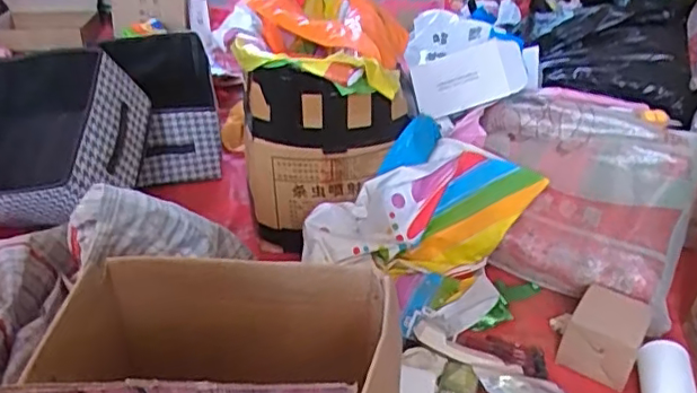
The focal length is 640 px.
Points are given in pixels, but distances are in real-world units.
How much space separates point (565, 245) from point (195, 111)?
2.864 feet

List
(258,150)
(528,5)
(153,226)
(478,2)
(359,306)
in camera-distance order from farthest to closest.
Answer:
(528,5)
(478,2)
(258,150)
(153,226)
(359,306)

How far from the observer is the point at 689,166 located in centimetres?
114.1

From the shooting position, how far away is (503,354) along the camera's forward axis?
1063 millimetres

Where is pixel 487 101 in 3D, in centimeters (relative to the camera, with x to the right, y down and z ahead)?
(28.5, -19.5, 132.0)

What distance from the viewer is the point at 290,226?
1.260 m

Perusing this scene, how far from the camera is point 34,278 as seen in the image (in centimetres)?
108.4

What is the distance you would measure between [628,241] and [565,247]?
0.337ft

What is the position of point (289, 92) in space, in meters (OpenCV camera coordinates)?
(-0.101, -0.178, 1.099)

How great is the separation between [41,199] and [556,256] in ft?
3.077

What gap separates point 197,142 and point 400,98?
0.630 m

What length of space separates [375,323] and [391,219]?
0.474 meters

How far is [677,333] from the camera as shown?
114.6cm

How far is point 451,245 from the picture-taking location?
123.1cm

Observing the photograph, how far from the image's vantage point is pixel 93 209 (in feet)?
3.383

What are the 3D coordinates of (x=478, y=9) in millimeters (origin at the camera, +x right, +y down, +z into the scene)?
(434, -622, 2149)

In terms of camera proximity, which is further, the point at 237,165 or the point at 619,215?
the point at 237,165

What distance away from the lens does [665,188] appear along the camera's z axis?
112.9cm

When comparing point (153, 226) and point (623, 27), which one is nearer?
point (153, 226)

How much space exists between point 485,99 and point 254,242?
556 mm

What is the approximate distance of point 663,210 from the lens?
110.5 centimetres

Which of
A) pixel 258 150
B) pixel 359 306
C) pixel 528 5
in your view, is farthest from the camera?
pixel 528 5

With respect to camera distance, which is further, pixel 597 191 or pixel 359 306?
pixel 597 191
